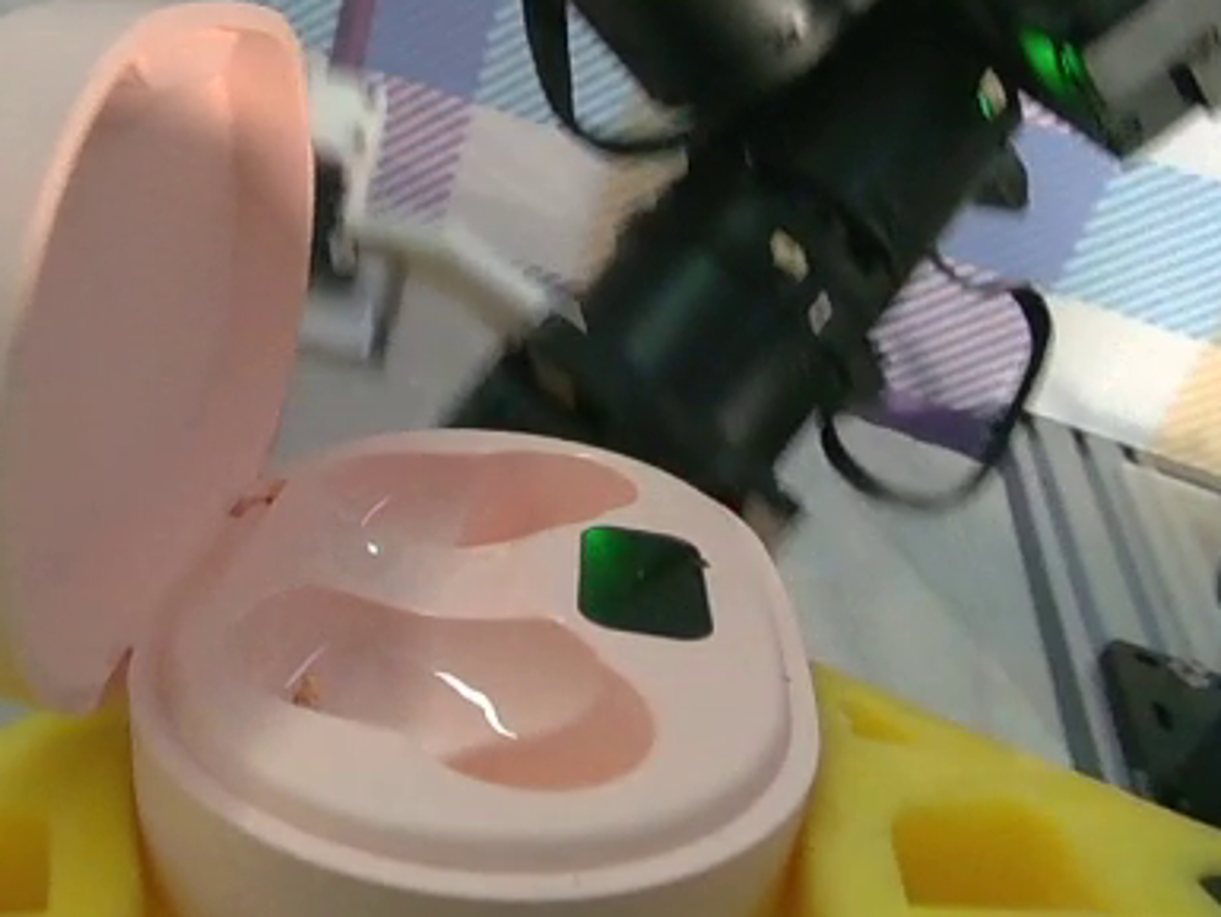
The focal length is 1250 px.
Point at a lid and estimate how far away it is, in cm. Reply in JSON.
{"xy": [87, 245], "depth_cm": 7.9}
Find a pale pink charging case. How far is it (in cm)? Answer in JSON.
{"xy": [445, 807], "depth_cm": 5.8}
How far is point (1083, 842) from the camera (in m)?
0.064
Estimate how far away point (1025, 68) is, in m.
0.244
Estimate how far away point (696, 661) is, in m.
0.071
